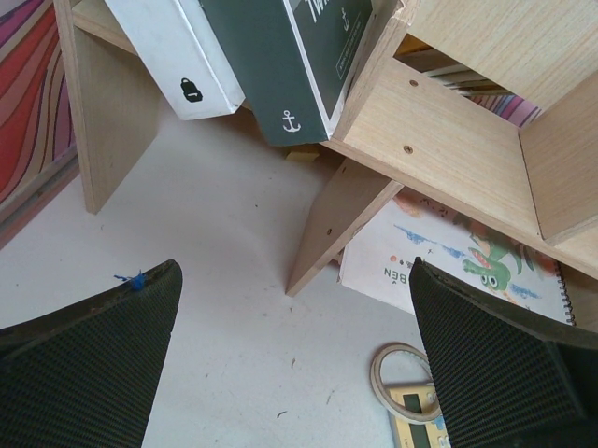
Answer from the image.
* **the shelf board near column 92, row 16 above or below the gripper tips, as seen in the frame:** above
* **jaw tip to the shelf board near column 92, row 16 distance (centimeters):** 20.8
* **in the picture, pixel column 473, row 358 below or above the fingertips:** below
